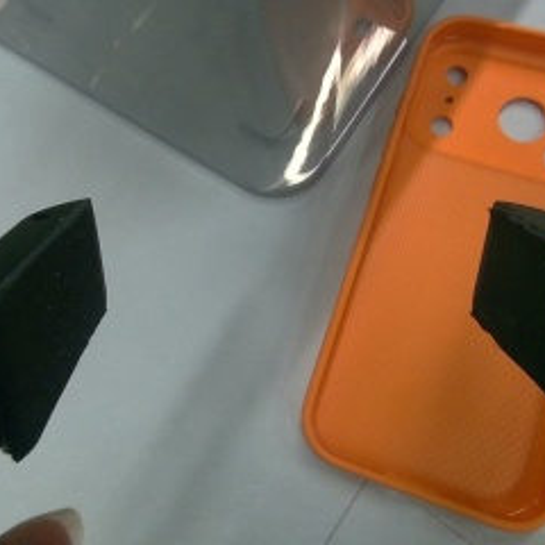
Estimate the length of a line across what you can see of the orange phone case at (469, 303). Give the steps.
True size ~ 15.5 cm
Edges: (423, 495), (535, 31)
Size in the image = sqrt((535 - 423)**2 + (495 - 31)**2) = 477 px
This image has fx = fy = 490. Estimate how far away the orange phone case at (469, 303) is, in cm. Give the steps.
Depth = focal length * true size / size in the image = 490 * 15.5 / 477 = 15.9 cm
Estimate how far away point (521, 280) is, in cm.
9.0
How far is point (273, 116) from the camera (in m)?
0.176
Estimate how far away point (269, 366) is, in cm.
15.9
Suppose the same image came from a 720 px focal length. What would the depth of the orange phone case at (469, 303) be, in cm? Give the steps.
Depth = focal length * true size / size in the image = 720 * 15.5 / 477 = 23.4 cm
